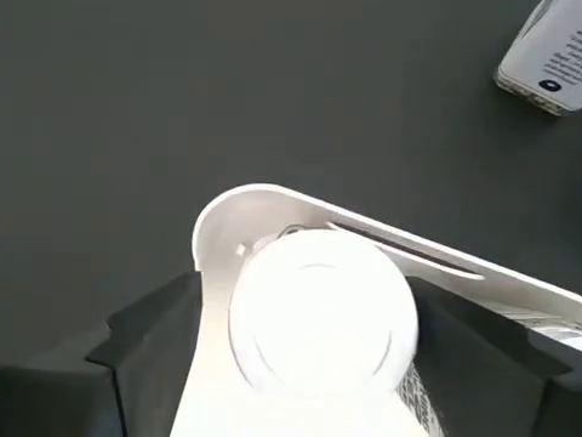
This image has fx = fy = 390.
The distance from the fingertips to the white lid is 1 in.
